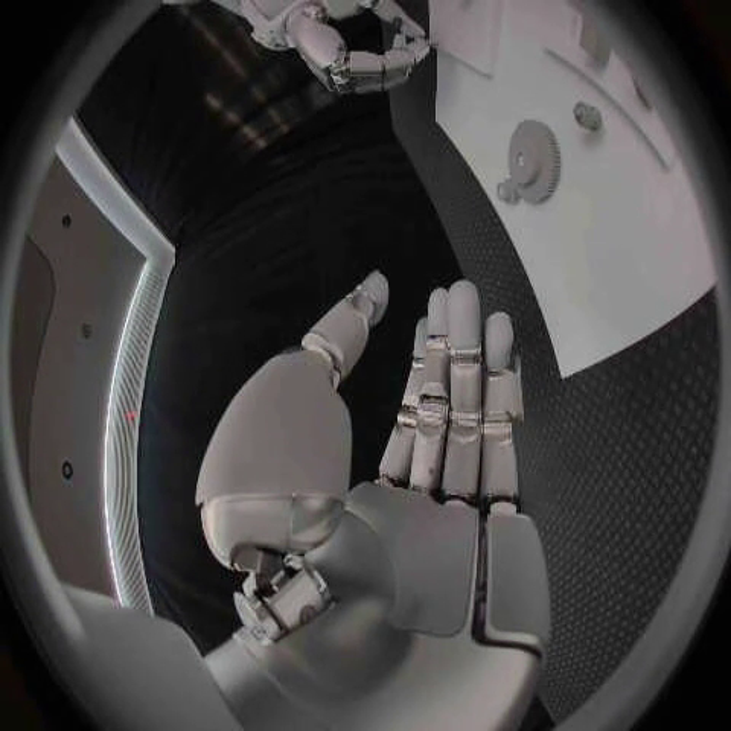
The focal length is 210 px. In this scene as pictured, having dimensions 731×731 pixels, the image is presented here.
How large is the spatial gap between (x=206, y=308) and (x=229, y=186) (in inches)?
31.10

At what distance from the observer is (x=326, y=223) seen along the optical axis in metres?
0.883

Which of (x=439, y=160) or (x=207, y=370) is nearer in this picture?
(x=439, y=160)

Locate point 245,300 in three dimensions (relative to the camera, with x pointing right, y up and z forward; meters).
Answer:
(-0.571, 0.247, 0.859)

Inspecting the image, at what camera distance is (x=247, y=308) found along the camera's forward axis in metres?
0.844

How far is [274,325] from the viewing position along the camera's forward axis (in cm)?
78.8

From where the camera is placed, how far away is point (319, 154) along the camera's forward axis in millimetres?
1075

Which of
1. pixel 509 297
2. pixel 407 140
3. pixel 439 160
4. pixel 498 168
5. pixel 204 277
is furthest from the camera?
pixel 204 277

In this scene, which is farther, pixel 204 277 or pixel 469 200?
pixel 204 277

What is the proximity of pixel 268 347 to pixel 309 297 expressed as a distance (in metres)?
0.227

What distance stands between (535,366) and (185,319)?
149.3cm

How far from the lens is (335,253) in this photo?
81.9cm

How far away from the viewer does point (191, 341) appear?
871 mm

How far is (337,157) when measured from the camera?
102.6 cm

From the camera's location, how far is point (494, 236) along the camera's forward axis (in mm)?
217

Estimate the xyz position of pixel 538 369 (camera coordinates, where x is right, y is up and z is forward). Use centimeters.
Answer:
(19.0, -0.3, 18.4)

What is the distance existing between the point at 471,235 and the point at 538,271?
151 mm

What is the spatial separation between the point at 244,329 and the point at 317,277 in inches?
14.69

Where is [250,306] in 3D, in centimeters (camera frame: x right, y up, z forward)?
(-53.2, 21.7, 84.2)

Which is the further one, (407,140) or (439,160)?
(407,140)

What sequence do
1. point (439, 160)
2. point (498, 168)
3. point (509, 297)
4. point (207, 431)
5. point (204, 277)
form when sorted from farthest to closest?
1. point (204, 277)
2. point (207, 431)
3. point (439, 160)
4. point (509, 297)
5. point (498, 168)

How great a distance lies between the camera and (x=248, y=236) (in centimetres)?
99.1

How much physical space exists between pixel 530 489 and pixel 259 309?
0.986 metres
